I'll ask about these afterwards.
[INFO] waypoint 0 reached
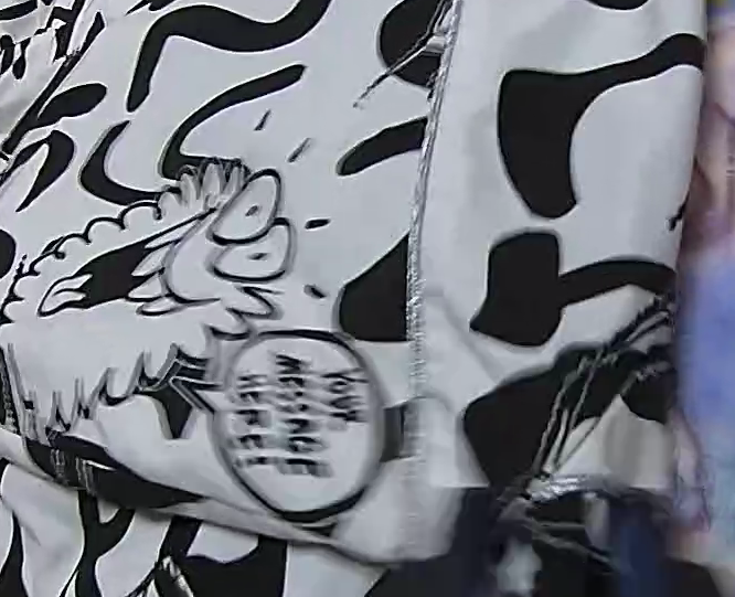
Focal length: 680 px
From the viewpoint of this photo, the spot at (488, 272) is 0.132 meters away.
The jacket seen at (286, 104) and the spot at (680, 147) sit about 0.124 meters from each other.
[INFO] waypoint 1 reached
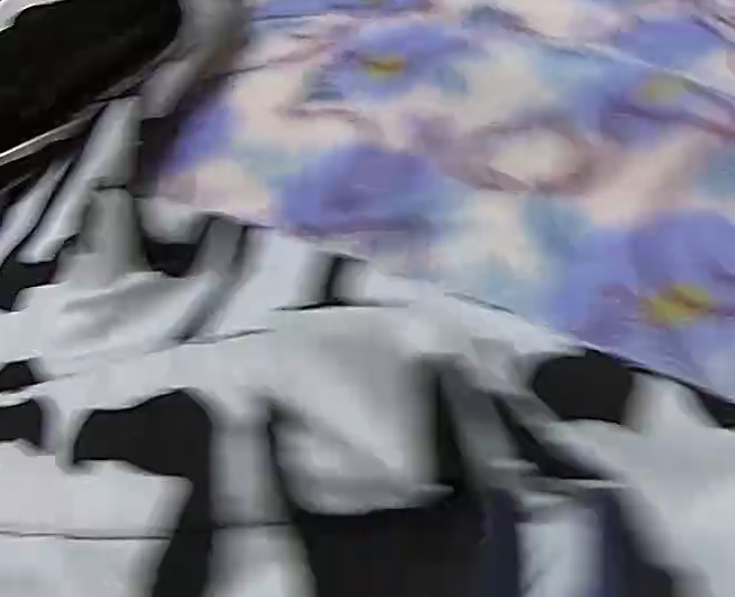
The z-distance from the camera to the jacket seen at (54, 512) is 0.141 meters.
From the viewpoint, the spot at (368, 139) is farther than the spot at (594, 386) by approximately 0.077 meters.
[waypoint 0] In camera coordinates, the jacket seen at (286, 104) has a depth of 0.208 meters.
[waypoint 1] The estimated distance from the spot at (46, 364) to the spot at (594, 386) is 0.141 meters.
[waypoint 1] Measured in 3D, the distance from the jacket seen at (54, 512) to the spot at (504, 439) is 0.106 meters.
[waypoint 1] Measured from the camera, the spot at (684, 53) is 0.201 meters away.
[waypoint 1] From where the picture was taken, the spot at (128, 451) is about 0.145 meters away.
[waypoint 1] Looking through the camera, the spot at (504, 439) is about 0.125 meters away.
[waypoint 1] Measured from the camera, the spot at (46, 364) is 0.170 meters away.
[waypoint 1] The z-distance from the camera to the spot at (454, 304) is 0.150 meters.
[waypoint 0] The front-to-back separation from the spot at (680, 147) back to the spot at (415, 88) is 0.047 meters.
